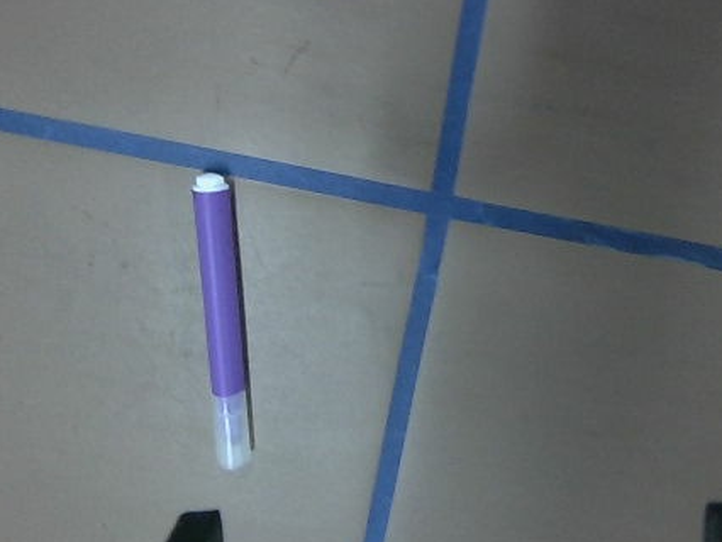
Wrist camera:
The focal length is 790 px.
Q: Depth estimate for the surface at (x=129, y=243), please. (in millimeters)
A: 354 millimeters.
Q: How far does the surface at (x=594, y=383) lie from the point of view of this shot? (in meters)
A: 0.356 meters.
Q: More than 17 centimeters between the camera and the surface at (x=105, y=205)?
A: Yes.
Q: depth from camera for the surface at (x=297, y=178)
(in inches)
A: 13.4 inches.
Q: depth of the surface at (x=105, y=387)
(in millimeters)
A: 373 millimeters.
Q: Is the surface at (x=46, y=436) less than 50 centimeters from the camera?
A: Yes.
